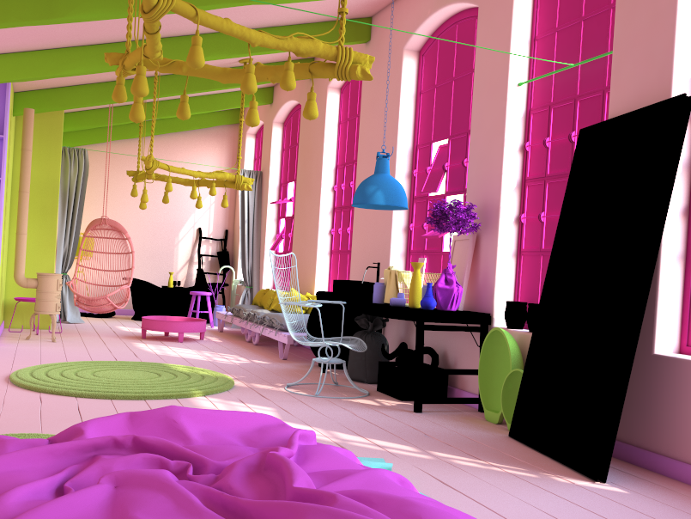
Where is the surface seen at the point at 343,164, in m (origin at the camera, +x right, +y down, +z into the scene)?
(-0.03, -1.27, 10.27)

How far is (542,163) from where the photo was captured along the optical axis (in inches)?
245

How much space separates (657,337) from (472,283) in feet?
7.00

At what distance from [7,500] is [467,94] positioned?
620cm

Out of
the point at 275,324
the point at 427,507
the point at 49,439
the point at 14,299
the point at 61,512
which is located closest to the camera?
the point at 61,512

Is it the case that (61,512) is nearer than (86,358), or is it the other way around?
(61,512)

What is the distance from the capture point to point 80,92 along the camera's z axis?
981 centimetres

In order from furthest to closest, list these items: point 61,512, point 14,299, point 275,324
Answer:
1. point 14,299
2. point 275,324
3. point 61,512

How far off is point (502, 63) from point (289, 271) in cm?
638

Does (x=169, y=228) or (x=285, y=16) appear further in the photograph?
(x=169, y=228)

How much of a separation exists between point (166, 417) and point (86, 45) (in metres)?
6.07

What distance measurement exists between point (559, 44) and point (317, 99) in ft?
16.8

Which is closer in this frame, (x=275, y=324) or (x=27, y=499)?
(x=27, y=499)

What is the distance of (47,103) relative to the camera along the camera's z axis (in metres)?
9.66

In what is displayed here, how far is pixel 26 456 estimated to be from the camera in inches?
94.5

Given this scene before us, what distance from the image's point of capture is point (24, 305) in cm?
1046

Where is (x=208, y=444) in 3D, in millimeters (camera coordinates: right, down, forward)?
(-538, 725, 2953)

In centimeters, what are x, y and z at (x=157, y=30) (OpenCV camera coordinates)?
(-106, -129, 430)

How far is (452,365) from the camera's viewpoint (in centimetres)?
688

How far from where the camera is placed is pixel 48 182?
10.6m

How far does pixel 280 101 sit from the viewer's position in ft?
41.0

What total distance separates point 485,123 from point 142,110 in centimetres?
313

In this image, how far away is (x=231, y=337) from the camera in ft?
36.9
